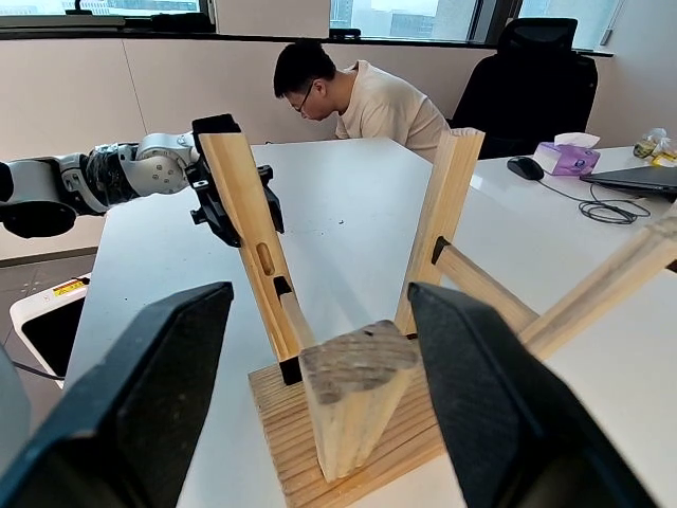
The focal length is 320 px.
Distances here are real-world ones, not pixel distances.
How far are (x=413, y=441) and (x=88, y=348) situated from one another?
35.8 centimetres

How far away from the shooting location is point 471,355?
0.213ft

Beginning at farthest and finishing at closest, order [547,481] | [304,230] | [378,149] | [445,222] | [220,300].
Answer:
1. [378,149]
2. [304,230]
3. [445,222]
4. [220,300]
5. [547,481]

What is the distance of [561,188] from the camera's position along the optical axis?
760mm

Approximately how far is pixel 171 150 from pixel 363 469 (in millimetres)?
363

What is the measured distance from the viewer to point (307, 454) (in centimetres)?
26.4

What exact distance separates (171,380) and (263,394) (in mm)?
263

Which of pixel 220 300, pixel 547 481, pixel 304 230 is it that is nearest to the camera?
pixel 547 481

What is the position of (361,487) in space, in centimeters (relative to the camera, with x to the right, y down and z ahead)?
(2.2, 16.8, 25.2)

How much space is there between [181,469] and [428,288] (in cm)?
7.5

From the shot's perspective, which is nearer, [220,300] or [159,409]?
[159,409]

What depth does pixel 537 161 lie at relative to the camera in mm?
858

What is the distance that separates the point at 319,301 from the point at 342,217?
0.227m

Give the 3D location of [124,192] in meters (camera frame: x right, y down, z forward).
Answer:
(-0.227, -0.087, 0.351)

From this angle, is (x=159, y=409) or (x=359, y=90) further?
(x=359, y=90)

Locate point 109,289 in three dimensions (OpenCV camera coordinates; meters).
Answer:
(-0.300, 0.023, 0.433)

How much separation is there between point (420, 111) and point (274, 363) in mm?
1043

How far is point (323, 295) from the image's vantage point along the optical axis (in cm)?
43.9

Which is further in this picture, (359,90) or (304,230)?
(359,90)

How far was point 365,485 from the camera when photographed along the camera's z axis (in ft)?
0.830

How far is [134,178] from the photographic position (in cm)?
34.8

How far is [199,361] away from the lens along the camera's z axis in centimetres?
7.7

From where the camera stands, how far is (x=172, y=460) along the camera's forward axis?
66mm
